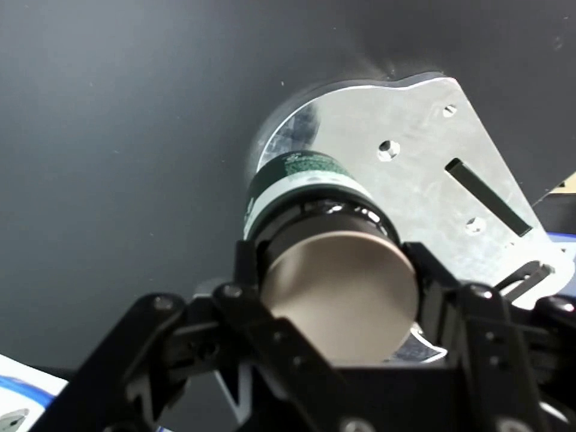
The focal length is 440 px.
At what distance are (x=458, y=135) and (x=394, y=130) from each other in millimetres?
45

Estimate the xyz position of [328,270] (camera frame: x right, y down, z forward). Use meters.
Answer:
(0.013, 0.018, 0.146)

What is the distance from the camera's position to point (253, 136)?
0.320m

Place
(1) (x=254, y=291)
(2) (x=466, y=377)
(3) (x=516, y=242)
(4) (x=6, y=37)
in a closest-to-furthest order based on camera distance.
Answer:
(2) (x=466, y=377) < (1) (x=254, y=291) < (4) (x=6, y=37) < (3) (x=516, y=242)

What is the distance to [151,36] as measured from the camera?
287mm

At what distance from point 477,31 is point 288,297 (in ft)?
0.810

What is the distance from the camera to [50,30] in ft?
0.920

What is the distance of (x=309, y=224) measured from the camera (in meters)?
0.152

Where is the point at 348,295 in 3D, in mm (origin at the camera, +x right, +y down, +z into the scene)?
(20, 27, 150)

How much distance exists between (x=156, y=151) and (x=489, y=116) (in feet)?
0.799

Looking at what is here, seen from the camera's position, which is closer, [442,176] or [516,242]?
[442,176]

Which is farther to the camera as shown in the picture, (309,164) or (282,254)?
(309,164)

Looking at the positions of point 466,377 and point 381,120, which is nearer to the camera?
point 466,377

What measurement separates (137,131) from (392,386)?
273mm

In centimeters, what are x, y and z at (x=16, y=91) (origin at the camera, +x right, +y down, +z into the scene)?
(-18.9, -8.7, 29.3)

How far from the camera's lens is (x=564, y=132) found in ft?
1.125

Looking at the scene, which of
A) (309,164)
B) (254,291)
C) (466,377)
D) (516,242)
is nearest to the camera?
(466,377)

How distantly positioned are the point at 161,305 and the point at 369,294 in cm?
7.2

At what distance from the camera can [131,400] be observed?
0.274 feet

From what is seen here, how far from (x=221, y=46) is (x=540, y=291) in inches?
13.17

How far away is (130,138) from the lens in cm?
31.4

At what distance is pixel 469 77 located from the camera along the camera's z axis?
1.036 ft

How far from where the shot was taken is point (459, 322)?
0.114 m
